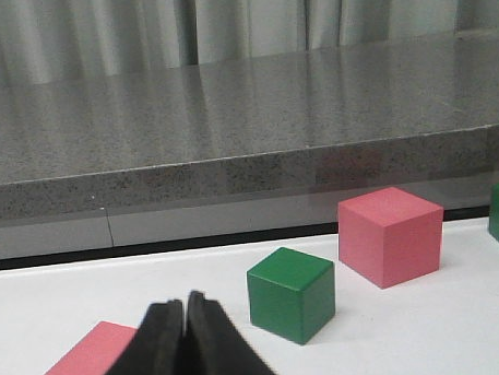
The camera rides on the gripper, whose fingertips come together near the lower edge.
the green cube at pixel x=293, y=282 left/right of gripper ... Right.
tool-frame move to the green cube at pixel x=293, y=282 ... 8.4 cm to the right / 11.1 cm down / 24.9 cm forward.
